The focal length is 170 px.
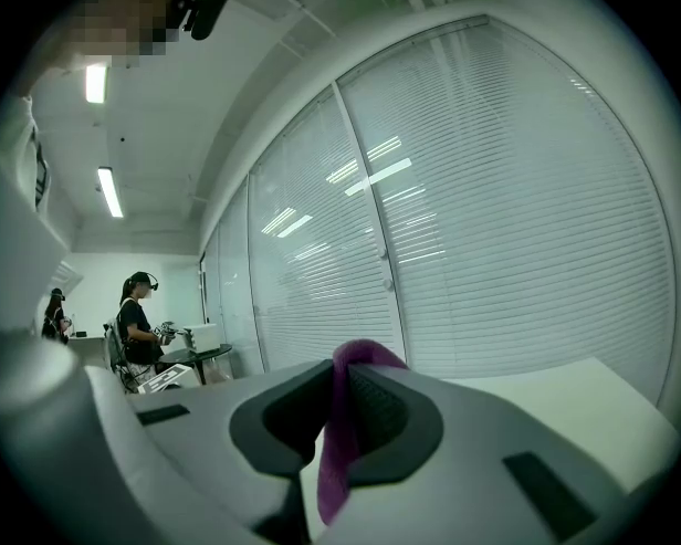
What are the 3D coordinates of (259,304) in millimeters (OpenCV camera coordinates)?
(-596, 235, 1138)

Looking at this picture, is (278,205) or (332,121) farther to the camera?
(278,205)

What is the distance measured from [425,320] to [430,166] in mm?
504

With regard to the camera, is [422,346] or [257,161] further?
[257,161]

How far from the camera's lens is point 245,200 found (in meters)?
1.34

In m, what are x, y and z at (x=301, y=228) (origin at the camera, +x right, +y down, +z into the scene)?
(-0.205, -0.232, 0.843)

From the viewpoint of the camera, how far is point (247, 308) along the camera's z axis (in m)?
1.28

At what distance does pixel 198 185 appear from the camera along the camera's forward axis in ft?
7.04

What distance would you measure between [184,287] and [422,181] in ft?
13.52

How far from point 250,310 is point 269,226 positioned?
27.10 inches

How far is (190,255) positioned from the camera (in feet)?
9.26

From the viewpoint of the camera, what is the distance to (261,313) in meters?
1.12

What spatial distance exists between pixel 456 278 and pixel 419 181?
33.1cm

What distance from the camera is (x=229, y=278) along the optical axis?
5.214 feet

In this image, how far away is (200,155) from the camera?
1.69 m

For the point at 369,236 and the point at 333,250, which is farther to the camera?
the point at 333,250

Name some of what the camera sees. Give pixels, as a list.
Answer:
- cloth [339, 416]
- person [137, 322]

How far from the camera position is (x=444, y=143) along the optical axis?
0.42 m
